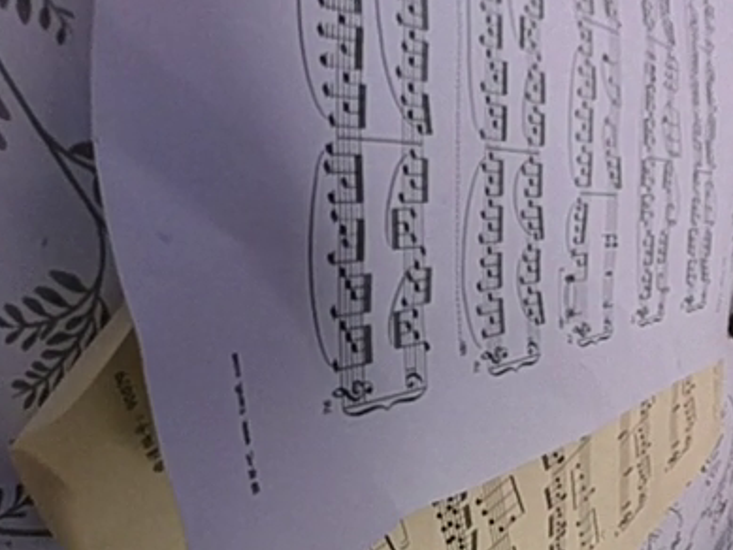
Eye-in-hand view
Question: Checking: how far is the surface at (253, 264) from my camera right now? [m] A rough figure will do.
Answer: Around 0.12 metres.

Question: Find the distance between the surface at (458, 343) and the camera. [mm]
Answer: Around 155 millimetres.

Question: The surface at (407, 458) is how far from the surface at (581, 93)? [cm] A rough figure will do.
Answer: Around 12 centimetres.

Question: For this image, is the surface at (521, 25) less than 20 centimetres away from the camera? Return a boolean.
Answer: True

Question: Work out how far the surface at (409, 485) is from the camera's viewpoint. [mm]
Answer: Around 150 millimetres.

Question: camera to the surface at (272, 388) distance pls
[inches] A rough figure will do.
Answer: Around 5 inches.

